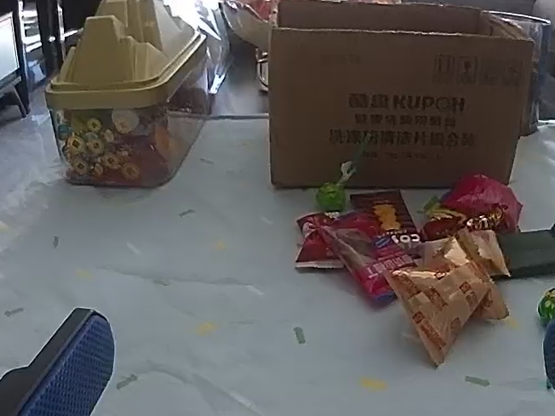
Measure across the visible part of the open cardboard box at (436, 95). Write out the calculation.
True span ≈ 23.7 cm
Opposite edges: (268, 94), (531, 96)
Apparent span = √((531 − 268)² + (96 − 94)²) = 263 px
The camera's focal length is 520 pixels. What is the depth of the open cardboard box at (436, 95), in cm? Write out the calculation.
Depth = focal length × true span ÷ apparent span = 520 × 23.7 ÷ 263 = 46.9 cm
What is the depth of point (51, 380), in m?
0.077
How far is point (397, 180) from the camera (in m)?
0.488
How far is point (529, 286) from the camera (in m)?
0.366
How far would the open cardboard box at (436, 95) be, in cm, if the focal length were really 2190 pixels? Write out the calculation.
Depth = focal length × true span ÷ apparent span = 2190 × 23.7 ÷ 263 = 197.3 cm
